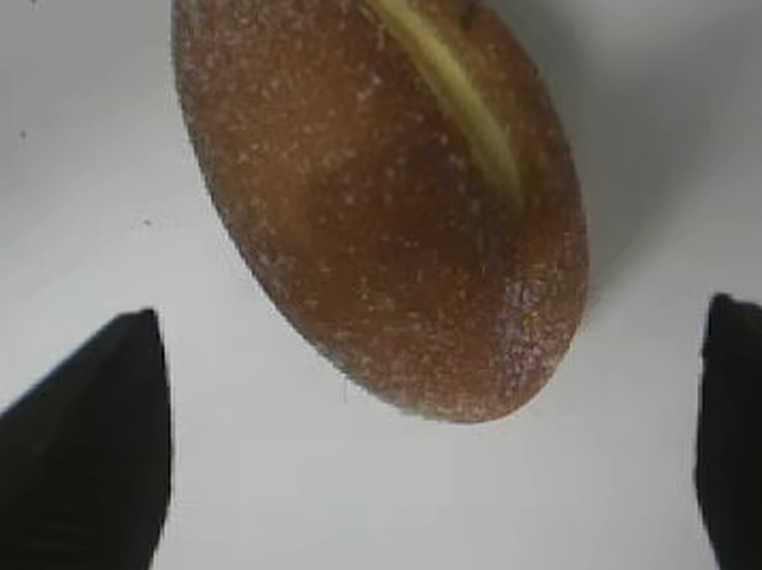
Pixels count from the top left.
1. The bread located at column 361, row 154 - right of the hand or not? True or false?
false
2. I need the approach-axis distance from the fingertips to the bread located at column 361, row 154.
around 56 mm
